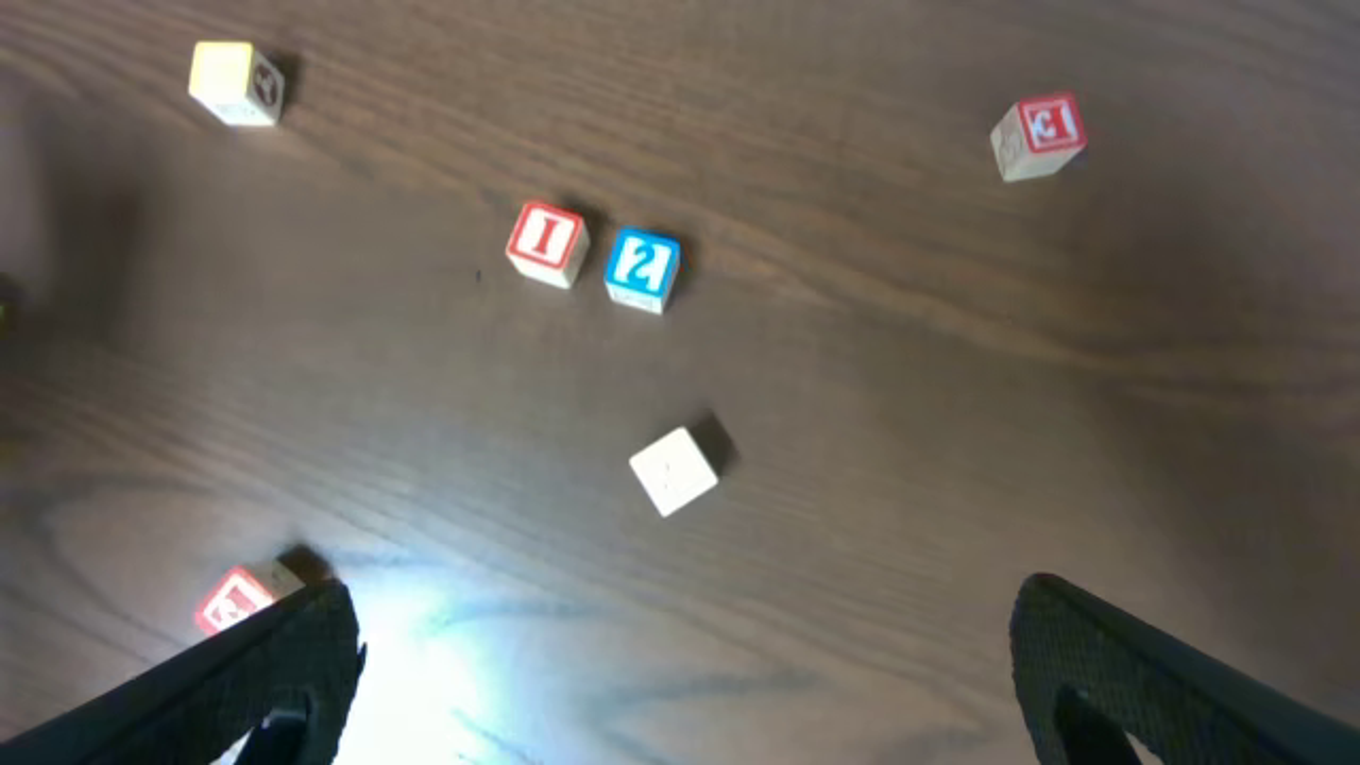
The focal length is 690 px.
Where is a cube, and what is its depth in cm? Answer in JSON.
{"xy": [1035, 134], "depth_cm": 34.1}
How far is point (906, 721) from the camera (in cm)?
32.3
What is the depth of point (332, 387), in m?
0.356
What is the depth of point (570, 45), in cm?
38.8
